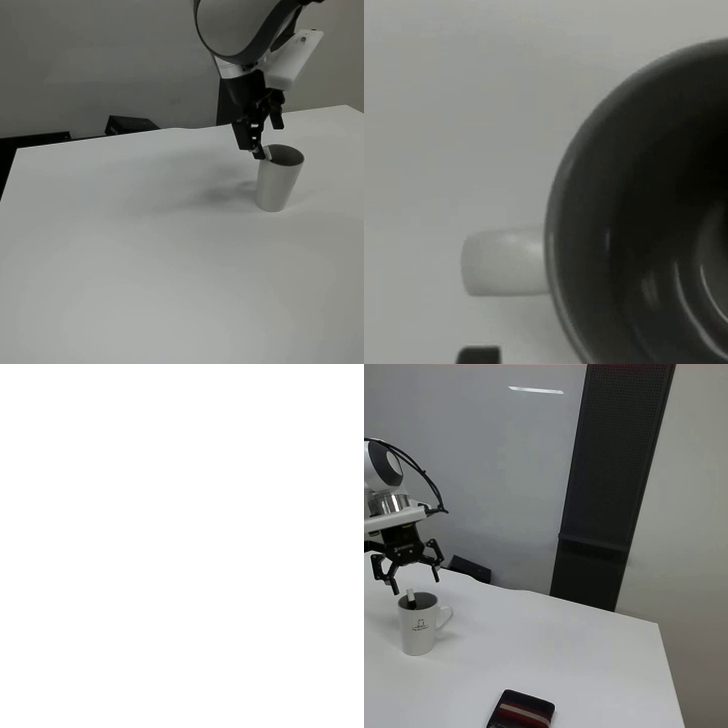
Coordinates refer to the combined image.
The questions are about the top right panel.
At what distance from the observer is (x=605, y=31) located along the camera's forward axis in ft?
1.078

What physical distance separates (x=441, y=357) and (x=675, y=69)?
190 millimetres

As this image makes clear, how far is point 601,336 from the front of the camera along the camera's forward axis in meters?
0.189

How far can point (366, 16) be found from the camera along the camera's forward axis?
0.363 meters

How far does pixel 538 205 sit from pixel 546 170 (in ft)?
0.044

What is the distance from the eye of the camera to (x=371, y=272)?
1.151 feet

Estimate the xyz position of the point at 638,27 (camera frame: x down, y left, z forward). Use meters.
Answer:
(-0.055, -0.034, 0.324)

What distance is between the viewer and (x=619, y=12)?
0.327 m

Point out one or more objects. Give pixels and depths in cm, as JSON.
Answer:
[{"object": "mug", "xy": [623, 153], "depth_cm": 19.9}]

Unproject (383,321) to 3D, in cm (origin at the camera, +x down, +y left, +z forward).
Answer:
(5.6, 6.4, 34.7)

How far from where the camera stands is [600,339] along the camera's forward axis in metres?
0.188

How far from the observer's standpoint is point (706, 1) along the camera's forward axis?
1.040 feet

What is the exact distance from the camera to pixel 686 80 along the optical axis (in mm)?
189
